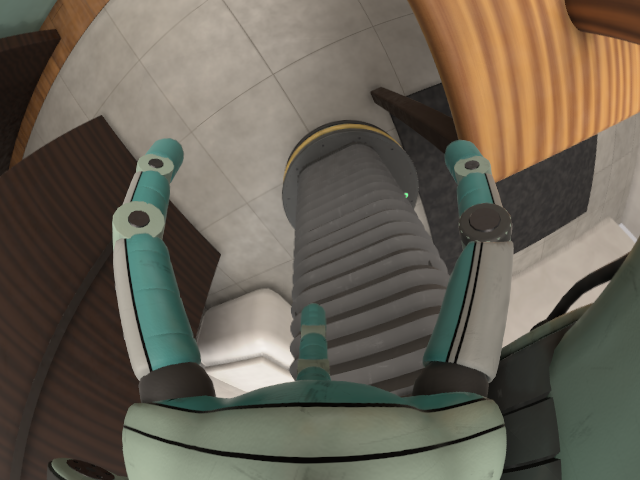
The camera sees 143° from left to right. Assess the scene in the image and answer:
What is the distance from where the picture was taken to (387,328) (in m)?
0.319

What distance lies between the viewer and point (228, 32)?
28.80 inches

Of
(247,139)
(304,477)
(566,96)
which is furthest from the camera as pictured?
(247,139)

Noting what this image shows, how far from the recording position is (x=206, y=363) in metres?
1.425

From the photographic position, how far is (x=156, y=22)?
636 millimetres

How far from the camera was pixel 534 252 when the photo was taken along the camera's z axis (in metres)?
1.610

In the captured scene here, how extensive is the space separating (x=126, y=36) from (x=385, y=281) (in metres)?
1.377

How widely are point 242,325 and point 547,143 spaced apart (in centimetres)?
153.1

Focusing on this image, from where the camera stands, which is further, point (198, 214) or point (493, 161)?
point (198, 214)

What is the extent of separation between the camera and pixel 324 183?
28.08 inches

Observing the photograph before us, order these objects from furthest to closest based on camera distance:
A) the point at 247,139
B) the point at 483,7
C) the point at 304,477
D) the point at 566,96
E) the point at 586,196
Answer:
the point at 586,196 > the point at 247,139 > the point at 566,96 > the point at 483,7 > the point at 304,477

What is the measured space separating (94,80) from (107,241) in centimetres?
82.7

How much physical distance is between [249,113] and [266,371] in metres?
1.363

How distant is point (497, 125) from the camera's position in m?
0.289

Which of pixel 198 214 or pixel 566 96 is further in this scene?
pixel 198 214

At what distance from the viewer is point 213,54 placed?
0.783 metres

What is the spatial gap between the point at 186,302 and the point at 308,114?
99.7 centimetres

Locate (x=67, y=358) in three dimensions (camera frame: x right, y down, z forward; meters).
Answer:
(-0.770, 0.361, 0.446)

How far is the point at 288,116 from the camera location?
38.91 inches

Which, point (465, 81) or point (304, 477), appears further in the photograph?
point (465, 81)

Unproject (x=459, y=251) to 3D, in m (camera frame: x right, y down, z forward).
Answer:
(0.916, 0.076, 1.513)

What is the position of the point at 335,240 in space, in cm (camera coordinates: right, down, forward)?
(3.1, 0.1, 51.6)

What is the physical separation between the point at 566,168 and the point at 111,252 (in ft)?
8.256
